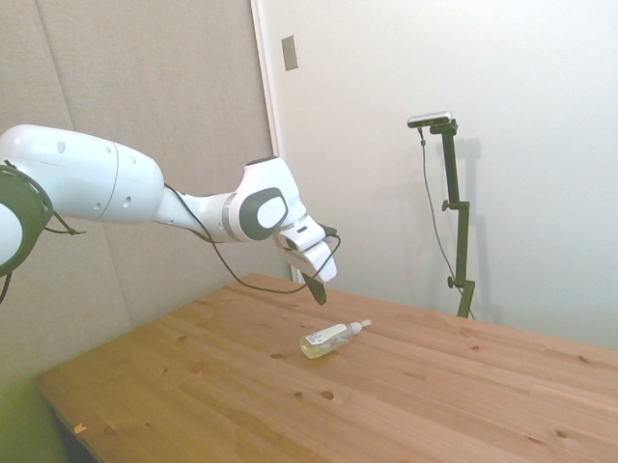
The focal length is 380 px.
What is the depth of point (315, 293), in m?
0.84
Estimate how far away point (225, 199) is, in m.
0.69
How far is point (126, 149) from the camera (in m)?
0.50
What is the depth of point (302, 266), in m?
0.80
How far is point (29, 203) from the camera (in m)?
0.38
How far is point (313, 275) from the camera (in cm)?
76.5
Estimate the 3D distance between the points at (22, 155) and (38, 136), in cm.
2.8
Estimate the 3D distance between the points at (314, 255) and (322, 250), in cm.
1.8
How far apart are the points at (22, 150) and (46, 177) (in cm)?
3.5
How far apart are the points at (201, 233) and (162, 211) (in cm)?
10.4
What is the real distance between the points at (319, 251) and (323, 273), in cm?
4.3
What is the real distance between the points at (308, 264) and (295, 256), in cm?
5.3
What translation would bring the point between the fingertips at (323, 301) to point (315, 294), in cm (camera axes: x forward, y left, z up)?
-1.7, 1.8, 1.8
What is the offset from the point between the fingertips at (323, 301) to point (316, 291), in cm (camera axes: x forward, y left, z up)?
-3.0, 1.6, 2.6
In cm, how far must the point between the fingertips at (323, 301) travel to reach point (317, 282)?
6.3
